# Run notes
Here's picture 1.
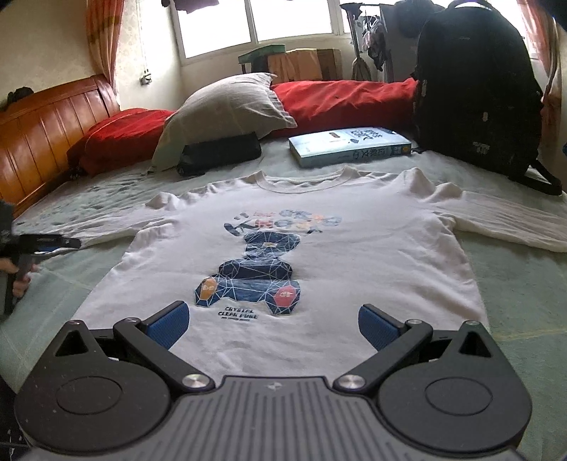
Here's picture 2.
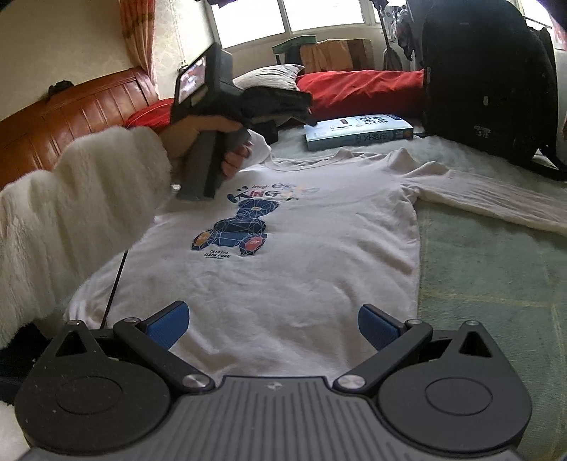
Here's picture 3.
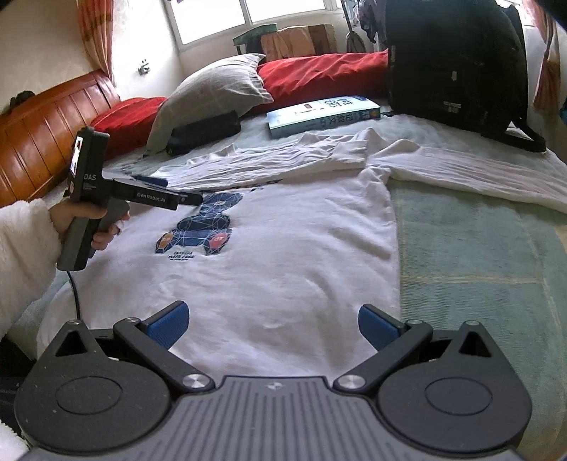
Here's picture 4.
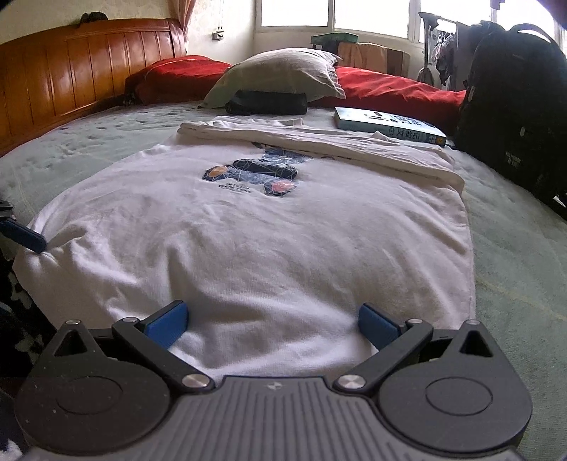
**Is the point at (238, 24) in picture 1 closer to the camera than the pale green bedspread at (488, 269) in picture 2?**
no

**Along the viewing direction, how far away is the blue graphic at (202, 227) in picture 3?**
313 millimetres

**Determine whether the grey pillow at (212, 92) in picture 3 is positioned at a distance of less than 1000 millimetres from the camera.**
yes

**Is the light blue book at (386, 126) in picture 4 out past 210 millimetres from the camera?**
yes

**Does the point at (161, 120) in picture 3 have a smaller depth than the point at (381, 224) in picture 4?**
no

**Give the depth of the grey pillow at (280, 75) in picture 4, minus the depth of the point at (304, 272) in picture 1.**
411 millimetres

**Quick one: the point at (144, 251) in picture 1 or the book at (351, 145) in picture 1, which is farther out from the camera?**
the book at (351, 145) in picture 1

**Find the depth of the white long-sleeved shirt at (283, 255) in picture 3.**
240 millimetres

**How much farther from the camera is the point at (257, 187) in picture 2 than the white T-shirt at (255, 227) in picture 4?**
238 millimetres

